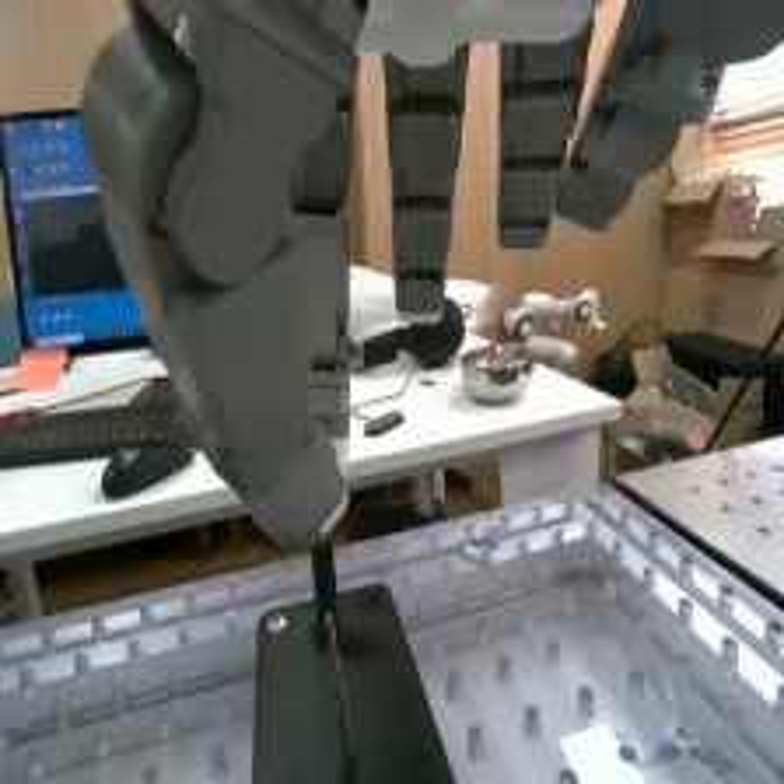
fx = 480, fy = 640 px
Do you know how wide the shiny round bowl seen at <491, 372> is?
9.9 centimeters.
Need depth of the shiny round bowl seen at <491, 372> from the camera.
71.5 centimeters.
